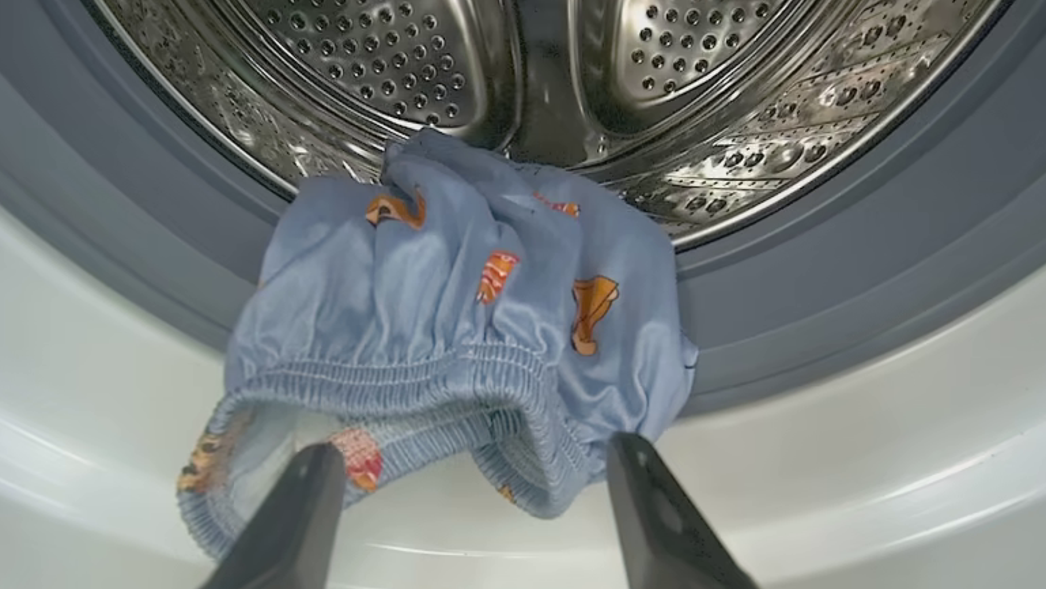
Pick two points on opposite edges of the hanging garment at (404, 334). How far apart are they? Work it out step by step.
Physical size ≈ 12.2 cm
Opposite edges: (227, 357), (679, 300)
Size in pixels = √((679 - 227)² + (357 - 300)²) = 456 px
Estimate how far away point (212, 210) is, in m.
0.201
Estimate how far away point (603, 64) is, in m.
0.495
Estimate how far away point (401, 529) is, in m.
0.246
